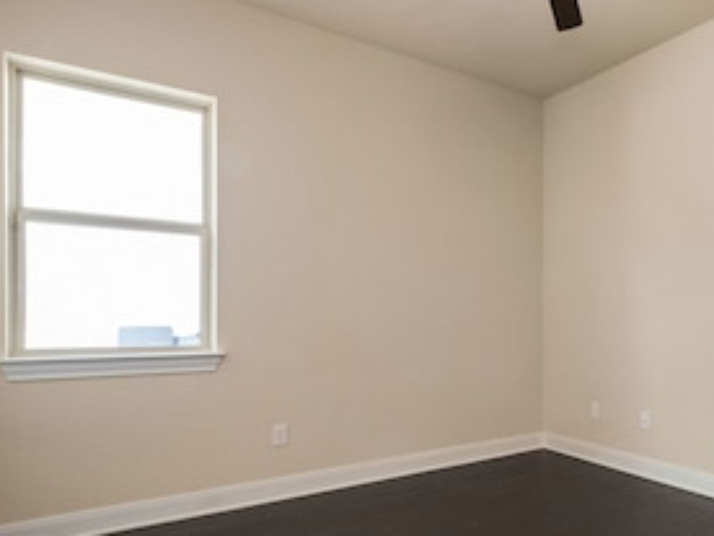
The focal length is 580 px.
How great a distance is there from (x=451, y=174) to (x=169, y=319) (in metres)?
2.11

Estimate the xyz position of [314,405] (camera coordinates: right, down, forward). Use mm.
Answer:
(-197, 903, 3917)

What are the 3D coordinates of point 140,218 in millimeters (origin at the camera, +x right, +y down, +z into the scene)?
(-1047, -231, 3734)

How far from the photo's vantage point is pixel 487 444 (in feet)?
14.2

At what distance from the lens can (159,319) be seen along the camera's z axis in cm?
374

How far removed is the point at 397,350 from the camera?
13.7 feet

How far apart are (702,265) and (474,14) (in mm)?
2083

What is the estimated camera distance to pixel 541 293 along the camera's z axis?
4681 millimetres

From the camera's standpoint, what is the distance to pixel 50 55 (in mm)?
3607

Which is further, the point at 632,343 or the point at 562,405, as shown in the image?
the point at 562,405

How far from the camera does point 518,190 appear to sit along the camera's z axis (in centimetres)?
467

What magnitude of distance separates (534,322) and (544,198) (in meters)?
1.07

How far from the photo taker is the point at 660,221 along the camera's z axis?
353 centimetres

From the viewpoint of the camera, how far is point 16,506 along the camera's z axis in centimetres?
333

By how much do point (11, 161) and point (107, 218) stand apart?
438 mm

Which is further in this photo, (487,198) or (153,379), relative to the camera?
(487,198)

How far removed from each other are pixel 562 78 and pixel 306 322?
8.73 feet

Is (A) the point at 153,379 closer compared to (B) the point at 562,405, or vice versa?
(A) the point at 153,379

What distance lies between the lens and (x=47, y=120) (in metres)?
3.67

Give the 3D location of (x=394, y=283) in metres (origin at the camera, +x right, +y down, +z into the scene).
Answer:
(0.33, 0.13, 4.20)

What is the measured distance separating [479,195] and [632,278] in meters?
1.38
